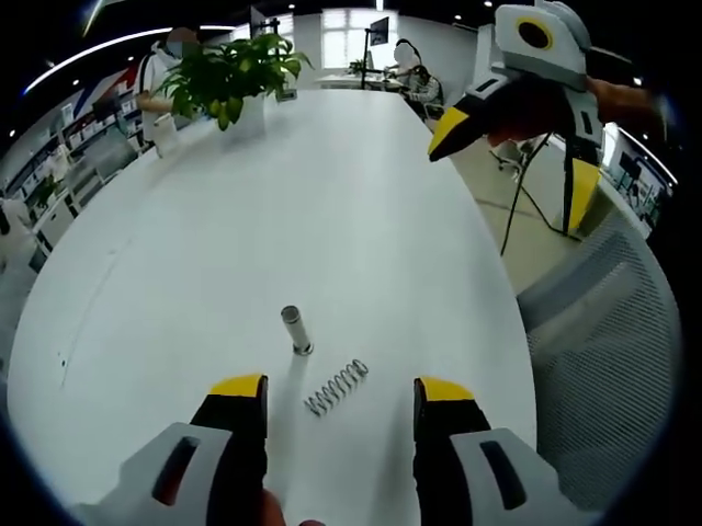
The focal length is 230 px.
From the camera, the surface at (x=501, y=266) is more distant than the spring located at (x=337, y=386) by 0.08 m.
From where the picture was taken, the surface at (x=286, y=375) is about 0.16 m away.
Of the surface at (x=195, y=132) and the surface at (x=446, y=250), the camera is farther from the surface at (x=195, y=132).
